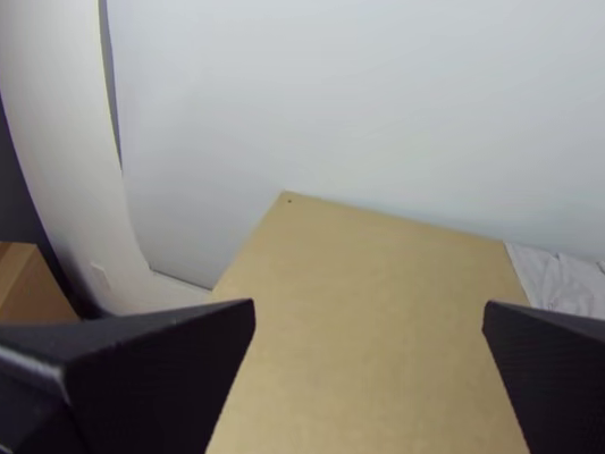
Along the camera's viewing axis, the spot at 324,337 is 465 millimeters out.
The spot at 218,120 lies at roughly 678 millimeters from the camera.
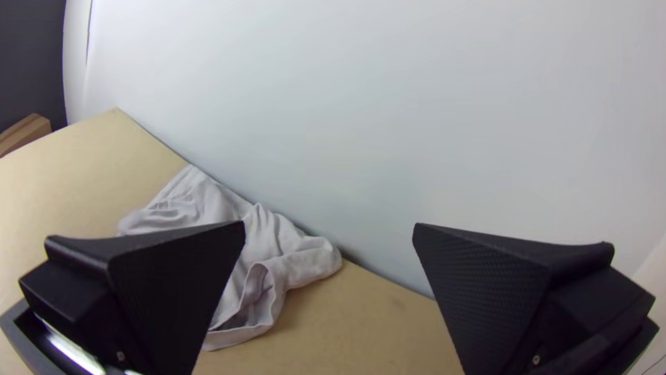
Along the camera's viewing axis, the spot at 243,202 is 502 millimeters out.
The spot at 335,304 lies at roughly 388 millimeters from the camera.
